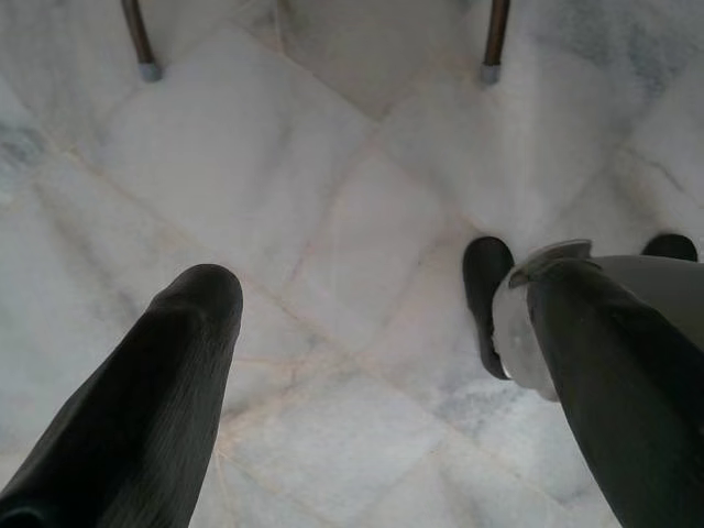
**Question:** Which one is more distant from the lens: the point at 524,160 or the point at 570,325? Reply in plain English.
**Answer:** Depth comparison of the point at 524,160 and the point at 570,325: the farther is the point at 524,160.

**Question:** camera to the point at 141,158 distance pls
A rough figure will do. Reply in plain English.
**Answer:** The camera sees the point at 141,158 at a depth of 0.61 m.

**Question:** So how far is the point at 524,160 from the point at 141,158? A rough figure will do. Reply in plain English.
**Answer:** Going straight from the point at 524,160 to the point at 141,158 covers 0.52 m.

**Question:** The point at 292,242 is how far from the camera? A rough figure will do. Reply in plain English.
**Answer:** Measured from the camera, the point at 292,242 is 0.61 m away.

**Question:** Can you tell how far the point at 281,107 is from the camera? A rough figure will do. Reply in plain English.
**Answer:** The point at 281,107 is at a depth of 0.60 m.

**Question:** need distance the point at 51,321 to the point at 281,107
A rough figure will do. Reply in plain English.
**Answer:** Between the point at 51,321 and the point at 281,107, the distance is 0.46 m.

